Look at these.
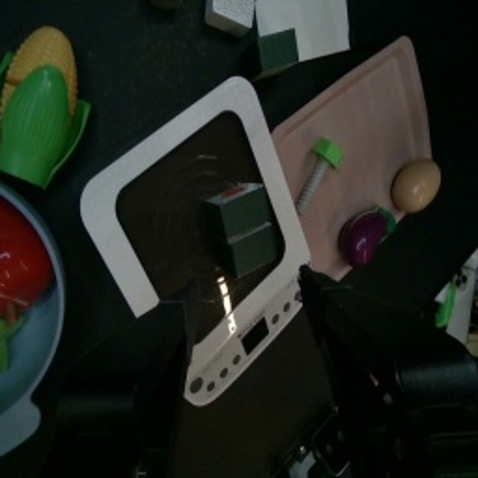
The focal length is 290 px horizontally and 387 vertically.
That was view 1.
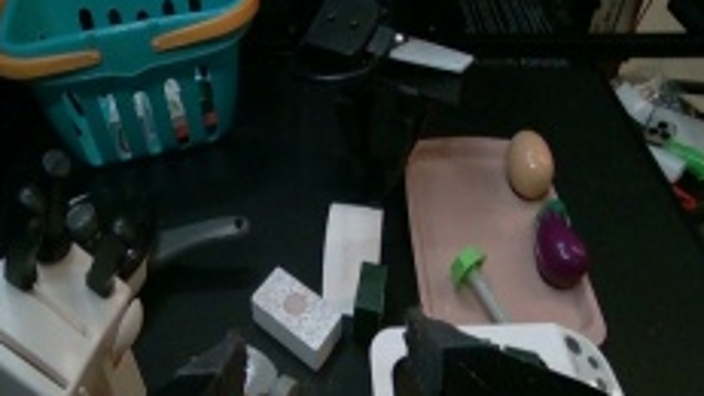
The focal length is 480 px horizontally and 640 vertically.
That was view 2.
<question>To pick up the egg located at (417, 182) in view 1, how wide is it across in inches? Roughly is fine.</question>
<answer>2 inches</answer>
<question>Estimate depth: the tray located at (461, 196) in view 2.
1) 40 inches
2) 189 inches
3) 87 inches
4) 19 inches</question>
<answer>4</answer>
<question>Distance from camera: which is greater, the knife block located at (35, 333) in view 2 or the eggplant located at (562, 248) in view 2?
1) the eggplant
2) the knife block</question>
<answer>1</answer>
